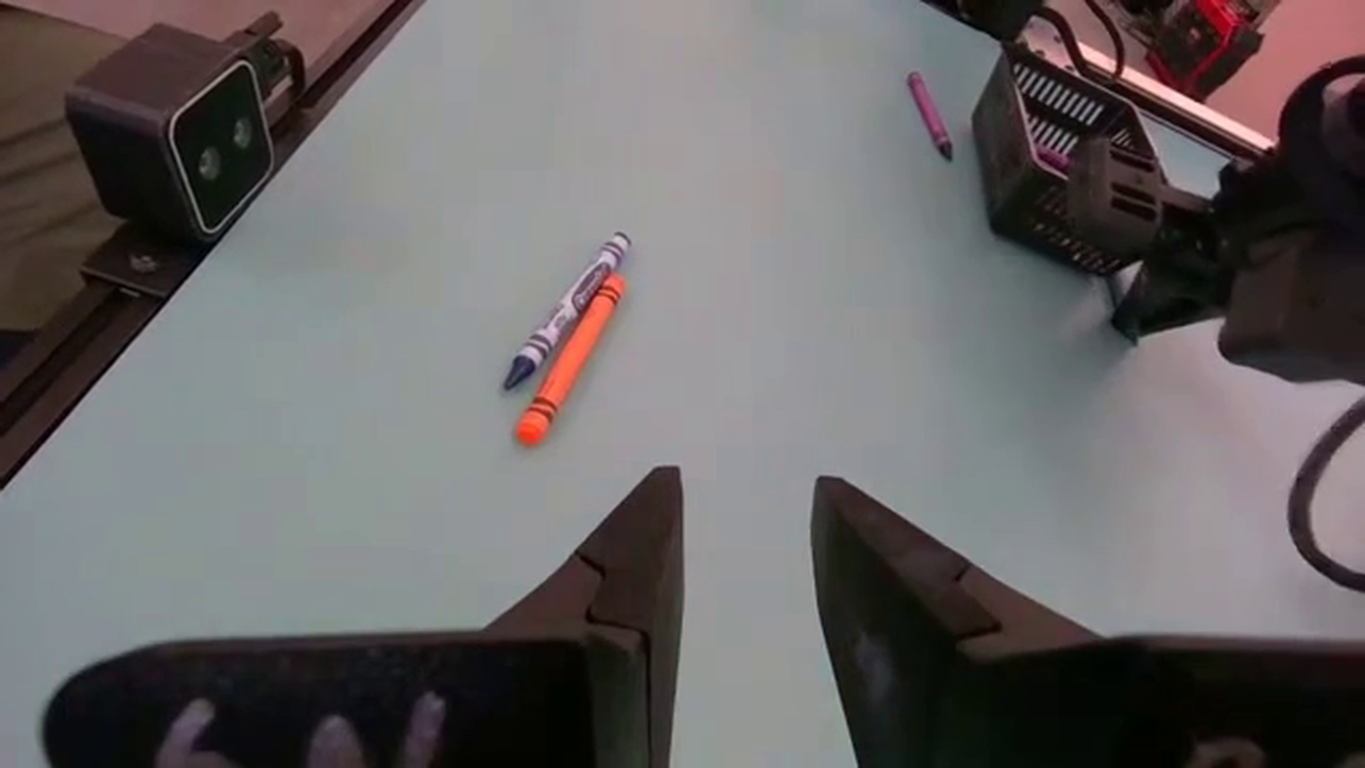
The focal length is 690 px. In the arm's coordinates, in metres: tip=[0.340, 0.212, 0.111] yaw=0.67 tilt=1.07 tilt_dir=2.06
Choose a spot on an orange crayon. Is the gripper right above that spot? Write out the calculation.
Orange crayon: at (542, 408)
Going straight down, the gripper lands at: (608, 694)
Gap right in the image ≈ -0.031 m
Gap up in the image ≈ 0.085 m
Image right, in the arm's axes = (cos(yaw), sin(yaw)) = (cos(0.67), sin(0.67)) = (0.784, 0.621)
Image up, in the arm's axes = (-sin(yaw), cos(yaw)) = (-0.621, 0.784)
Move = gap right * image right + gap up * image up = -0.031 * (0.784, 0.621) + 0.085 * (-0.621, 0.784) = (-0.077, 0.047) m
Goal = tip + move = (0.340, 0.212) + (-0.077, 0.047) = (0.263, 0.259) m
Distance to move = sqrt((-0.077)^2 + 0.047^2) = 0.090 m
Lined up (within 0.02 m)? 0.090 >= 0.02, so no
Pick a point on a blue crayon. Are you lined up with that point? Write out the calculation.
Blue crayon: at (542, 342)
Going straight down, the gripper lands at: (608, 694)
Gap right in the image ≈ -0.035 m
Gap up in the image ≈ 0.113 m
Image right, in the arm's axes = (cos(yaw), sin(yaw)) = (cos(0.67), sin(0.67)) = (0.784, 0.621)
Image up, in the arm's axes = (-sin(yaw), cos(yaw)) = (-0.621, 0.784)
Move = gap right * image right + gap up * image up = -0.035 * (0.784, 0.621) + 0.113 * (-0.621, 0.784) = (-0.098, 0.067) m
Goal = tip + move = (0.340, 0.212) + (-0.098, 0.067) = (0.242, 0.279) m
Distance to move = sqrt((-0.098)^2 + 0.067^2) = 0.119 m
Lined up (within 0.02 m)? 0.119 >= 0.02, so no
